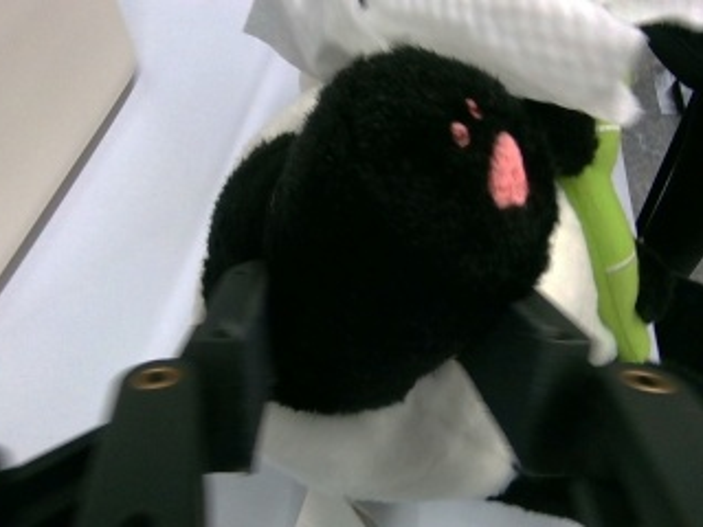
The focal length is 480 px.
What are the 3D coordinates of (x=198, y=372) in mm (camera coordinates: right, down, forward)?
(-23, 16, 70)

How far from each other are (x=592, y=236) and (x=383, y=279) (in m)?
0.077

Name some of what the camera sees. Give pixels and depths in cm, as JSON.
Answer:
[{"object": "black paw", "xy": [242, 218], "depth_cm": 9.7}]

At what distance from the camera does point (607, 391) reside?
69 millimetres

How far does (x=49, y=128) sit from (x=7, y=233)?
5.9cm

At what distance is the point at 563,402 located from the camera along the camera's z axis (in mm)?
77

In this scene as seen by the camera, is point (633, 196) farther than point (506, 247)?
Yes

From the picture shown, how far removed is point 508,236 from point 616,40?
0.076m

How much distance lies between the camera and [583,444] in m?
0.074

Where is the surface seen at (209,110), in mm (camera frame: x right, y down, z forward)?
(-90, -97, 298)

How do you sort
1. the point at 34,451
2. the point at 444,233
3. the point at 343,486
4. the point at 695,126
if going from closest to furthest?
the point at 444,233 → the point at 343,486 → the point at 34,451 → the point at 695,126

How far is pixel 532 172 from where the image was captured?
8.1cm

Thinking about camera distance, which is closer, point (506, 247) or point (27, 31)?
point (506, 247)

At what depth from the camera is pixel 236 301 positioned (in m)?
0.083

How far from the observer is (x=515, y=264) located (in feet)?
0.265

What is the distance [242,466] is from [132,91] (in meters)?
0.302

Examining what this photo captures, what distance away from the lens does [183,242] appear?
9.80 inches

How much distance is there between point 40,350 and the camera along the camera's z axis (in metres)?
0.217
